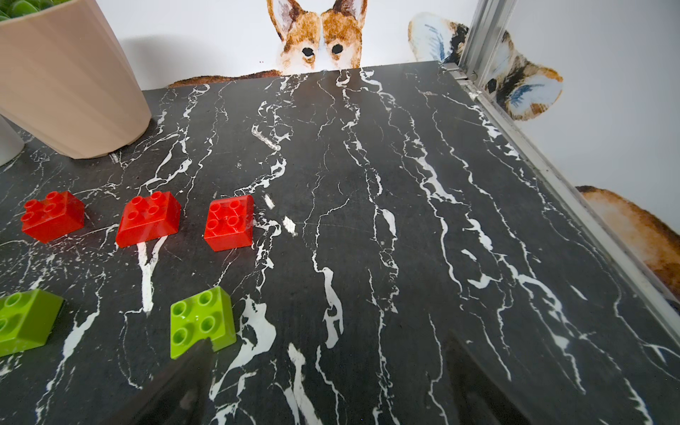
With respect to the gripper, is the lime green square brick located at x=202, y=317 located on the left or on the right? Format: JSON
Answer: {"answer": "left"}
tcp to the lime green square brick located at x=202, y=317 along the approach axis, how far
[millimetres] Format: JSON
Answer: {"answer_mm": 41}
